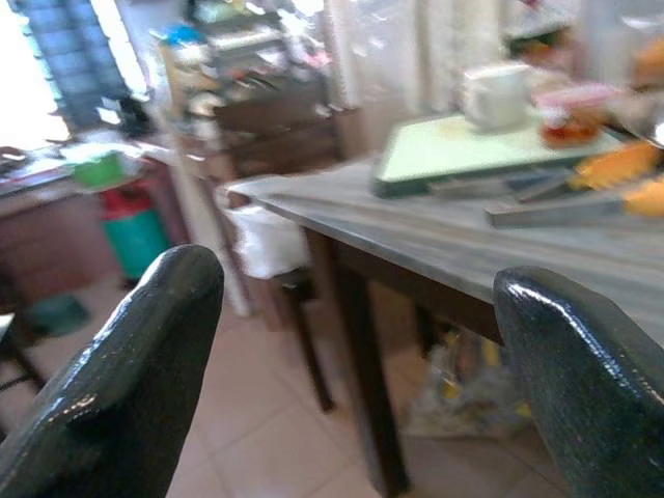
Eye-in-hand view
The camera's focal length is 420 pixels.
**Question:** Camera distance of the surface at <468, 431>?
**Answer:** Roughly 101.1 cm

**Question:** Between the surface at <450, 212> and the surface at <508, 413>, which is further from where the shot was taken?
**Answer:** The surface at <508, 413>

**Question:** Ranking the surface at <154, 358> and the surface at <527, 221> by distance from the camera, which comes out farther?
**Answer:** The surface at <527, 221>

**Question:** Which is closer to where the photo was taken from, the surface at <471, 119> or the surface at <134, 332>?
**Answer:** The surface at <134, 332>

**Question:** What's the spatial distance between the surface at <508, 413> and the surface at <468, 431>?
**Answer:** Roughly 13.5 cm

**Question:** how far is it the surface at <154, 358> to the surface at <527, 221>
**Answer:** Roughly 38.1 cm

